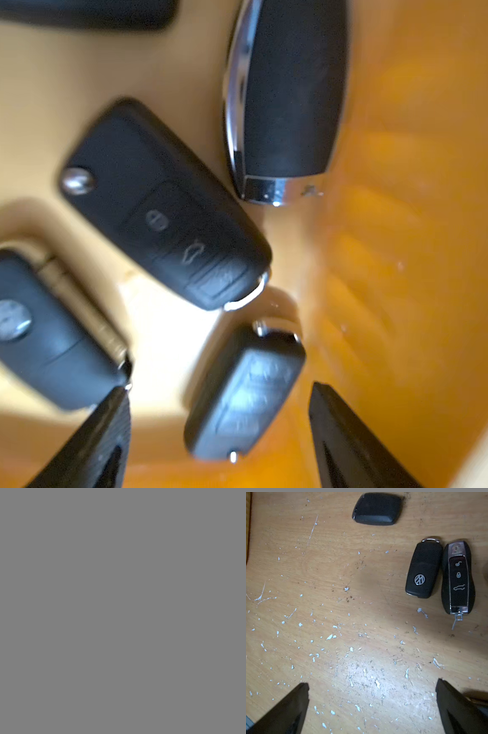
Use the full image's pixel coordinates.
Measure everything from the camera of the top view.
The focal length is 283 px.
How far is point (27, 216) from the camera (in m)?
0.092
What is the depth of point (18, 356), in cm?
9.6
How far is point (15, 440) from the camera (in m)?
0.130
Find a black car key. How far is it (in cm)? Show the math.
Position in the image: (244, 394)
Endpoints: (205, 372), (278, 412)
Size in pixels = sqrt((278 - 205)**2 + (412 - 372)**2) = 83 px
Physical size ~ 3.6 cm
Distance from the camera = focal length * physical size / size in pixels = 283 * 3.6 / 83 = 12.3 cm
